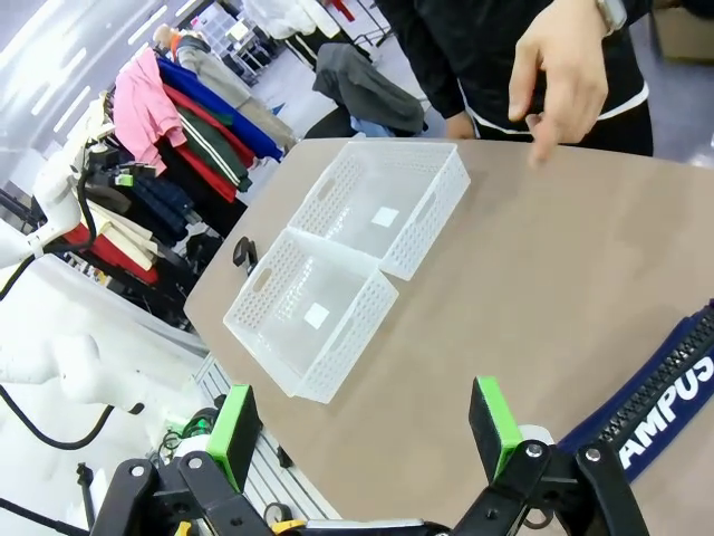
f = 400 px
### What's the camera depth reading for the spot at column 499, row 313?
From the lens, the spot at column 499, row 313 is about 468 millimeters away.

### Can you estimate how far the spot at column 499, row 313 is from the spot at column 275, row 433?
The straight-line distance between the spot at column 275, row 433 and the spot at column 499, row 313 is 387 millimeters.

### How far back from the spot at column 189, row 338 is the spot at column 68, row 36 along the optical axis?
Relative to the spot at column 189, row 338, the spot at column 68, row 36 is further back by 740 millimeters.

### What is the depth value of the spot at column 254, row 481?
The depth of the spot at column 254, row 481 is 751 millimeters.

### Need to know how much deeper the spot at column 173, row 299 is than the spot at column 262, row 237.
The range offset of the spot at column 173, row 299 beyond the spot at column 262, row 237 is 1686 millimeters.

### Give me the direct distance from the spot at column 68, row 36 to the spot at column 262, row 237.
A string stretched from the spot at column 68, row 36 to the spot at column 262, row 237 would measure 4619 millimeters.

### Depth to the spot at column 275, row 433, please.
Along the camera's viewing axis, the spot at column 275, row 433 is 599 millimeters out.

### Estimate the distance that separates the spot at column 173, row 299 and the spot at column 189, row 338.
The direct distance between the spot at column 173, row 299 and the spot at column 189, row 338 works out to 383 millimeters.

